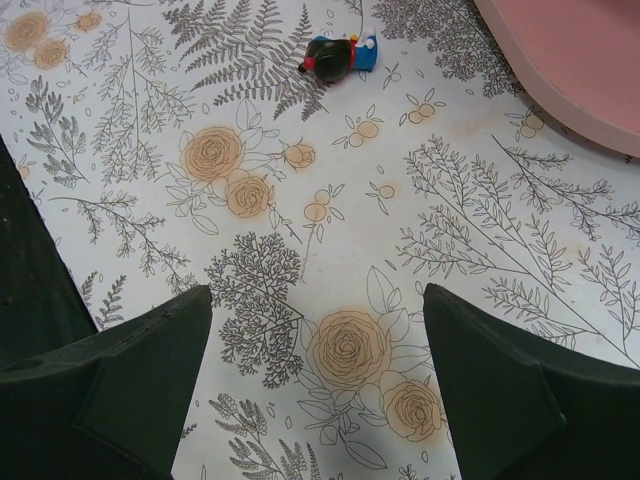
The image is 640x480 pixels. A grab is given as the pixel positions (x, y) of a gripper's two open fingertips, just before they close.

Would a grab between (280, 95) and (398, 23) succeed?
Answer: Yes

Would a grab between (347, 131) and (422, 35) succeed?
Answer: No

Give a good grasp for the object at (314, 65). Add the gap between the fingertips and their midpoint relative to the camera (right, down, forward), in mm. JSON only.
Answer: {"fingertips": [[305, 109], [380, 17]], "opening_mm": 82, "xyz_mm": [15, -115, 247]}

